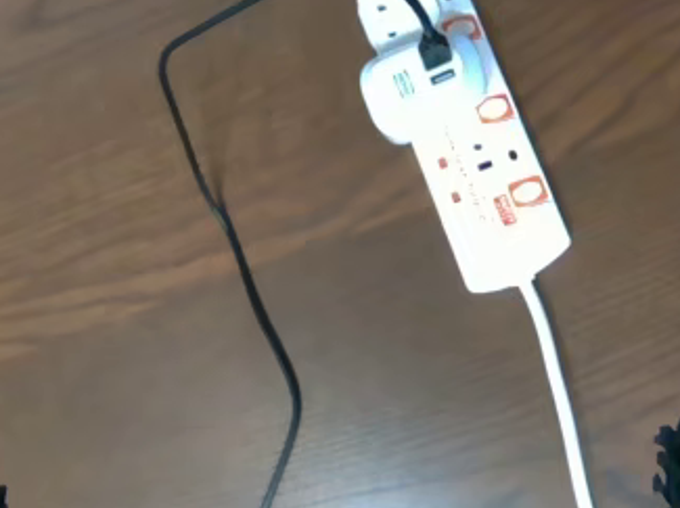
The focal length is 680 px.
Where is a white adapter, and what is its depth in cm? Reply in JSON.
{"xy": [442, 109], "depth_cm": 38.1}
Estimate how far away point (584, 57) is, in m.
0.422
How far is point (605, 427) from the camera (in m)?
0.399
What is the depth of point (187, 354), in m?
0.470
